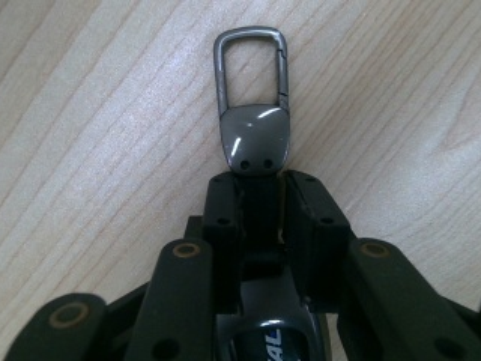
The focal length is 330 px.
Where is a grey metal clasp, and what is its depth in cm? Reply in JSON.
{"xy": [253, 124], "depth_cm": 8.3}
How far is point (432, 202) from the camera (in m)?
0.109
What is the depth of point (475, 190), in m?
0.108
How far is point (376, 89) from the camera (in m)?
0.100
